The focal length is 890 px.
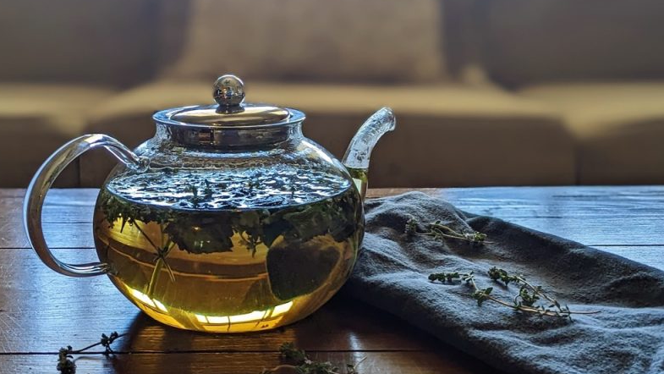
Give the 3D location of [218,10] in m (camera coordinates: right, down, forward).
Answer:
(-0.26, -0.41, 2.08)

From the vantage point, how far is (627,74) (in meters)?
2.12

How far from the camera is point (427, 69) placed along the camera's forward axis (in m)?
2.09

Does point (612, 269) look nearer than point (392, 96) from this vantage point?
Yes

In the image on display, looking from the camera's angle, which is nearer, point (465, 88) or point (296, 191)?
point (296, 191)

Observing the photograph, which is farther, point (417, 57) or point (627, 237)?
point (417, 57)

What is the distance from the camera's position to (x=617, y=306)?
26.5 inches

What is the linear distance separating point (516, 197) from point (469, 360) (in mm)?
509

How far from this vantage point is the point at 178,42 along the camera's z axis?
2097mm

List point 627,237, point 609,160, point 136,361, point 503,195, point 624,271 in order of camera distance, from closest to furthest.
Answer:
point 136,361
point 624,271
point 627,237
point 503,195
point 609,160

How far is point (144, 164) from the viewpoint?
0.64 m

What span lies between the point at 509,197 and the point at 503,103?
0.85 metres

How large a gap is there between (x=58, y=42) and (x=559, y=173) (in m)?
1.17

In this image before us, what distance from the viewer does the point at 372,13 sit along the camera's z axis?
2.09m

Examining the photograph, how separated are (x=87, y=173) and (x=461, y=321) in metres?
1.24

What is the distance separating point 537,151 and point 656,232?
92cm

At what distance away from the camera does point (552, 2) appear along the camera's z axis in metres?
2.12

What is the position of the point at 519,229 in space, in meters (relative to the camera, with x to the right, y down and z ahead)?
(0.17, 0.04, 0.82)

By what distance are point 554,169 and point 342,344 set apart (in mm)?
1294

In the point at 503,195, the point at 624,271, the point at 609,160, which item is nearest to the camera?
the point at 624,271

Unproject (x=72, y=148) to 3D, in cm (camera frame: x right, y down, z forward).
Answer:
(-18, -3, 61)

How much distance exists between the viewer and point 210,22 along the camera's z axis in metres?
2.09

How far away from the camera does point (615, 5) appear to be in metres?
2.12
